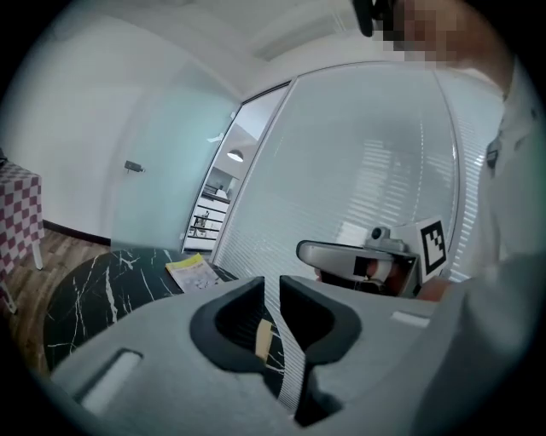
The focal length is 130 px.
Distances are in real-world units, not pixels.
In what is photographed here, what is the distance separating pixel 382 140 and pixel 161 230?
2124mm

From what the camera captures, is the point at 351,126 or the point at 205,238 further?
the point at 205,238

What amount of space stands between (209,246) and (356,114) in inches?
99.26

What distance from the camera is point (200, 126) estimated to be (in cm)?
125.4

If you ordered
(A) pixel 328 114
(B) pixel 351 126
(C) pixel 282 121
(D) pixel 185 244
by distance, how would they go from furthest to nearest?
1. (D) pixel 185 244
2. (C) pixel 282 121
3. (A) pixel 328 114
4. (B) pixel 351 126

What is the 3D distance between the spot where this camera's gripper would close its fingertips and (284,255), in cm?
50.2

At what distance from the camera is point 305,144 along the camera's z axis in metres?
0.649

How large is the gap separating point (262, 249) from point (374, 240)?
0.577m

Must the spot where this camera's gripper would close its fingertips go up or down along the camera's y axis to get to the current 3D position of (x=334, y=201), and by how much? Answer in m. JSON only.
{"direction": "up", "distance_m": 0.109}

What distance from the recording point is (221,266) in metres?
0.858

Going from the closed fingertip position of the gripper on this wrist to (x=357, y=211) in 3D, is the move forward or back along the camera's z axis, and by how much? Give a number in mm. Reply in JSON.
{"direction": "forward", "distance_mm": 333}

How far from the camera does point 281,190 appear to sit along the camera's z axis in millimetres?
684

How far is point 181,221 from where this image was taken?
147.1 cm

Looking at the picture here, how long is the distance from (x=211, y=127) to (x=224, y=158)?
2.365ft

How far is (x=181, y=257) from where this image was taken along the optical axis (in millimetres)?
585

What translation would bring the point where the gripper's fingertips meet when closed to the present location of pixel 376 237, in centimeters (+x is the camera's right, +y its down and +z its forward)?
(14.0, -2.1, 4.2)

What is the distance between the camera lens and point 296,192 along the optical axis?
24.68 inches

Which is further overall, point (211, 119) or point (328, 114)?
point (211, 119)

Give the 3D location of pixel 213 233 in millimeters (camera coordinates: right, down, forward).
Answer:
(-1070, 349, 2208)

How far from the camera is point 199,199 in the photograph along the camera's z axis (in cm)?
156.7

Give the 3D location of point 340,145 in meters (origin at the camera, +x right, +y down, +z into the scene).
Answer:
(0.327, -0.334, 0.528)

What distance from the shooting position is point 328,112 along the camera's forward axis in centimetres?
59.8

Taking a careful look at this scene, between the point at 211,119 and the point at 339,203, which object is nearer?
the point at 339,203

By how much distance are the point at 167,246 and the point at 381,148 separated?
7.288 ft

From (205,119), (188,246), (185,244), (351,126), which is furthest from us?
(188,246)

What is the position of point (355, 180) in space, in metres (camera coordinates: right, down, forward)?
(0.342, -0.143, 0.467)

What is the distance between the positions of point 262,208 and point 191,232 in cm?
171.1
